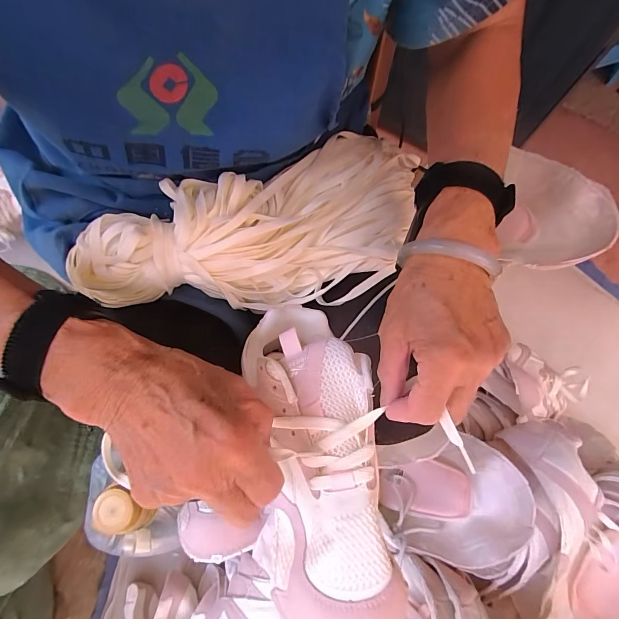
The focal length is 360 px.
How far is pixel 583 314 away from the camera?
778mm

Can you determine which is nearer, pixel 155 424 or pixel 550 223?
pixel 155 424

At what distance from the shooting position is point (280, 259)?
325 mm

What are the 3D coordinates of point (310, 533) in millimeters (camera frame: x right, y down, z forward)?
(1, 148, 242)

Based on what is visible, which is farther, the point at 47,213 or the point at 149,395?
the point at 47,213

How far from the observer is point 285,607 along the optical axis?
221 mm

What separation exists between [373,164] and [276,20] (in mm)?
167

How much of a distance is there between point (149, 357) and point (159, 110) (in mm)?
171

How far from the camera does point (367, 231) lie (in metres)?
0.344

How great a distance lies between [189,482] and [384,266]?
0.248 m

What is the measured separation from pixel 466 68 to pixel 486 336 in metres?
0.202

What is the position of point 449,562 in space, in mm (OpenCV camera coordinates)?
(162, 293, 425)

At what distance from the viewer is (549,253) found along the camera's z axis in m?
0.379

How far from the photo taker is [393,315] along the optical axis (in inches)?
9.36

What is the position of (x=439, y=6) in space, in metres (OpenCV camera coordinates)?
(0.086, -0.201, 0.236)

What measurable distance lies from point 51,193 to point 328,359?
31.2cm

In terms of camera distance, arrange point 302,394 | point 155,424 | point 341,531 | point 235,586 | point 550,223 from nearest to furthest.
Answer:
point 155,424 → point 341,531 → point 302,394 → point 550,223 → point 235,586

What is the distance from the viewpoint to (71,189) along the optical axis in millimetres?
332

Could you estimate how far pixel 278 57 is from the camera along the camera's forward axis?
24.1 centimetres

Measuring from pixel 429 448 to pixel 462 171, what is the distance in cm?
39.7

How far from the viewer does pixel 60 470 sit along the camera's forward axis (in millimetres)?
494

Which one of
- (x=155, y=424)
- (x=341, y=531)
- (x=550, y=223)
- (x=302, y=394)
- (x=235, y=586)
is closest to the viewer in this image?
(x=155, y=424)
